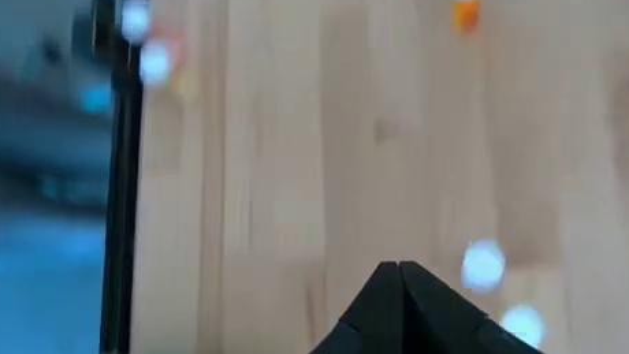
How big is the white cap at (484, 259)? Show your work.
Actual size ~ 4.3 cm
Opposite edges: (478, 293), (489, 239)
Size in the image = sqrt((489 - 478)**2 + (293 - 239)**2) = 55 px
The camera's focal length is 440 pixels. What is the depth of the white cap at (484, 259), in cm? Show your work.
Distance from the camera = focal length * actual size / size in the image = 440 * 4.3 / 55 = 34.4 cm
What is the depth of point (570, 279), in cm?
32.7
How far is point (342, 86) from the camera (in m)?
0.396
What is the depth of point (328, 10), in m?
0.413
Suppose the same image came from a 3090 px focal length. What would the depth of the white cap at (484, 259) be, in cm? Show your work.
Distance from the camera = focal length * actual size / size in the image = 3090 * 4.3 / 55 = 241.6 cm
